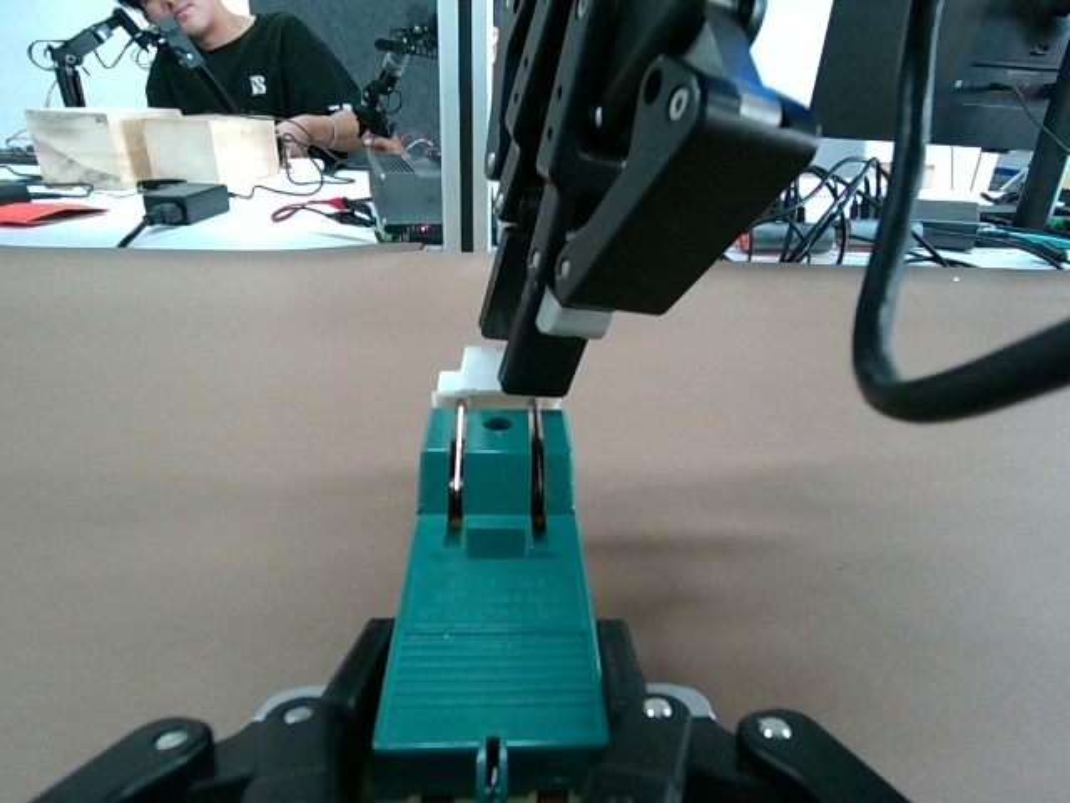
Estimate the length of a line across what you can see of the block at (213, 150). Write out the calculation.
Real size ≈ 20.0 cm
Endpoints: (149, 150), (276, 150)
Apparent size = 276 − 149 = 127 px
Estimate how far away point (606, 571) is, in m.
0.198
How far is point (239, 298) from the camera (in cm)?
43.5
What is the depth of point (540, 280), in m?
0.160
